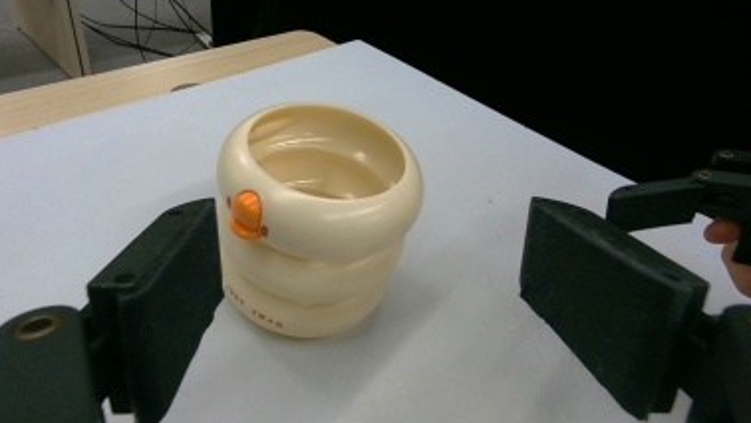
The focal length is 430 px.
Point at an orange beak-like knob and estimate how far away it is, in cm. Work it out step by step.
Position in the image: (245, 205)
Endpoints: (246, 191), (246, 239)
Size in pixels = 239 - 191 = 48 px
Actual size ≈ 2.1 cm
Depth = focal length × actual size / size in pixels = 430 × 2.1 / 48 = 18.8 cm
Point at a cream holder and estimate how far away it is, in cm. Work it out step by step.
Position in the image: (320, 177)
Endpoints: (319, 104), (319, 334)
Size in pixels = 334 - 104 = 230 px
Actual size ≈ 12.5 cm
Depth = focal length × actual size / size in pixels = 430 × 12.5 / 230 = 23.4 cm
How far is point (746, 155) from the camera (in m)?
0.209
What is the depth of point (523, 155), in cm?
43.6
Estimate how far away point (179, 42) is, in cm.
189.8
